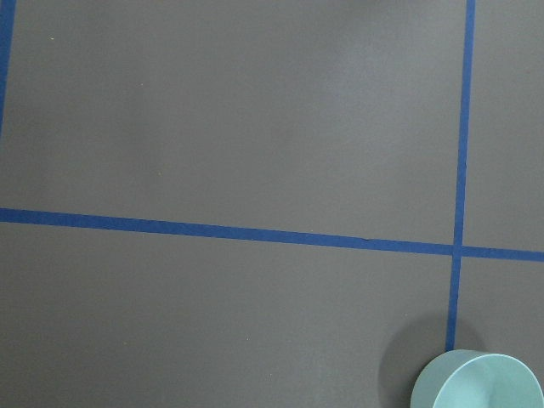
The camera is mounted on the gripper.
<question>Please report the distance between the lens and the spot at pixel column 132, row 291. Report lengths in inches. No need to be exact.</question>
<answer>About 12in</answer>
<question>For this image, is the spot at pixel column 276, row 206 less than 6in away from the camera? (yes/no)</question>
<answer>No</answer>
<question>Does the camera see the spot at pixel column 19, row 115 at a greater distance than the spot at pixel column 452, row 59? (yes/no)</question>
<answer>No</answer>
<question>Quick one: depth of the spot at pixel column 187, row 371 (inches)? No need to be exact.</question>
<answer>About 13in</answer>
